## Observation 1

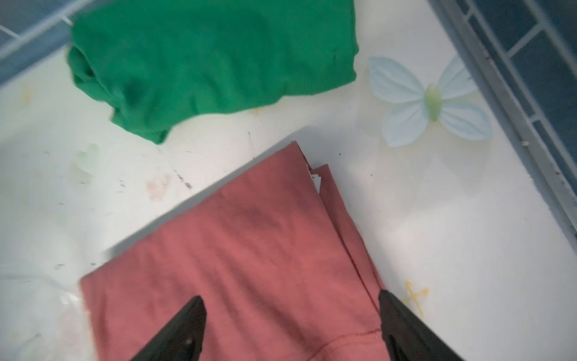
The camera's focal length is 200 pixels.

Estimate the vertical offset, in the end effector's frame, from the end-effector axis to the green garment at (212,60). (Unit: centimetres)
Up: 10.0 centimetres
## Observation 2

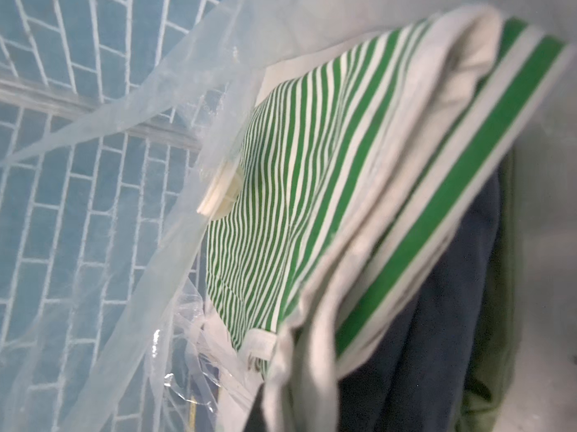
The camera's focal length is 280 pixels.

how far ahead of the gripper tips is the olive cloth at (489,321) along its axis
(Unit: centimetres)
2.3 centimetres
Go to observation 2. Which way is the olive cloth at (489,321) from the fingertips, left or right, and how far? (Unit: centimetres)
Right: 7.9 centimetres
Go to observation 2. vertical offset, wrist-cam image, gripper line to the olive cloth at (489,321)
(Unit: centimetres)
Up: 0.8 centimetres
